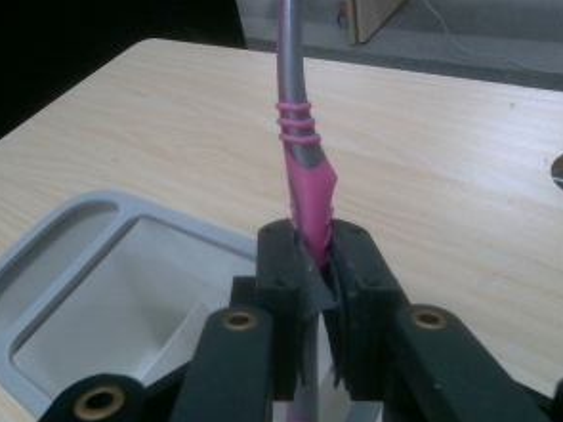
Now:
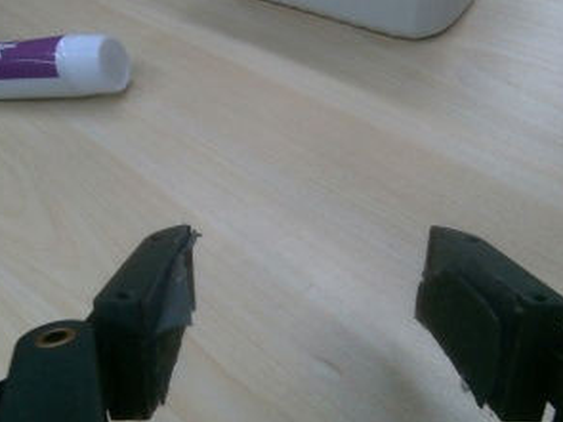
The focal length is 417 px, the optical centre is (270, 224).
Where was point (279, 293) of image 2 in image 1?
out of view
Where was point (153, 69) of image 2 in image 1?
out of view
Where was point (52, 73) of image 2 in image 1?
out of view
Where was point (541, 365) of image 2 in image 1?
on the gripper
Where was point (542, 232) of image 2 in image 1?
out of view
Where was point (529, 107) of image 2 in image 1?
out of view
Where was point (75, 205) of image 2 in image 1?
out of view
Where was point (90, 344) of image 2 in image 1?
on the gripper
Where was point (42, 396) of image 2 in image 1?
on the gripper
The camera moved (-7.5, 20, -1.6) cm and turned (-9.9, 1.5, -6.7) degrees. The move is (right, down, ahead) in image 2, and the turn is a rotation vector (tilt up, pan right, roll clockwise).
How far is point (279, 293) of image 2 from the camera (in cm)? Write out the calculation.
In image 1: out of view, so can't triangulate
Estimated depth ≈ 14.9 cm
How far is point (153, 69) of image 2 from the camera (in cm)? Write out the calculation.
In image 1: out of view, so can't triangulate
Estimated depth ≈ 22.7 cm
